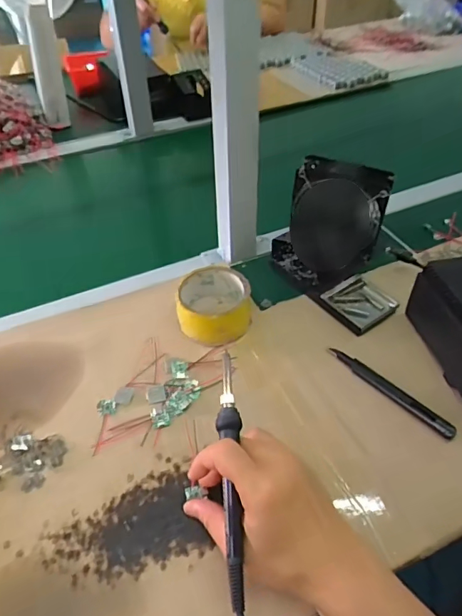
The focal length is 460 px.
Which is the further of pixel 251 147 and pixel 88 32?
pixel 88 32

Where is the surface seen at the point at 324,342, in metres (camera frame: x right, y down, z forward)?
(0.110, 0.040, 0.539)

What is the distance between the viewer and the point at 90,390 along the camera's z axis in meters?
0.50

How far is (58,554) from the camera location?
38.4 centimetres

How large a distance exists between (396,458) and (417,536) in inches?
2.64

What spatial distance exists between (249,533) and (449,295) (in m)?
0.31

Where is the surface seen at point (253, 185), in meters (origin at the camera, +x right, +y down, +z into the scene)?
(0.028, -0.151, 0.568)

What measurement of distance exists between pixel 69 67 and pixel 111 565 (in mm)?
1106

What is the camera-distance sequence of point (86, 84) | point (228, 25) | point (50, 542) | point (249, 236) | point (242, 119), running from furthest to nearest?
point (86, 84), point (249, 236), point (242, 119), point (228, 25), point (50, 542)

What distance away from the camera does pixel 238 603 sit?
0.32 metres

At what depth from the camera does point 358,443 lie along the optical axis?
0.44 metres

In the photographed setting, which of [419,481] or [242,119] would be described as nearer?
[419,481]

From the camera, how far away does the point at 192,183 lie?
37.40 inches

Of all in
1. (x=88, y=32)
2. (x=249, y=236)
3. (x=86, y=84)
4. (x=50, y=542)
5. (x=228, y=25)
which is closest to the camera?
(x=50, y=542)

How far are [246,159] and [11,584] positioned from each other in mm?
472

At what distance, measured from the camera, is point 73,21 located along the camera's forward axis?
1545 millimetres

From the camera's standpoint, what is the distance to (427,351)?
52.3cm

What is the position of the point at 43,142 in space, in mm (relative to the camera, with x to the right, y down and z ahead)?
(-368, -325, 908)

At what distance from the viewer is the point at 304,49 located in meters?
1.29

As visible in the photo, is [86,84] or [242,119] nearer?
[242,119]

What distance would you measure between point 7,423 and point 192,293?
0.25m

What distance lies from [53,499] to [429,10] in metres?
1.66

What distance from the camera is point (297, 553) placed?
1.090 feet
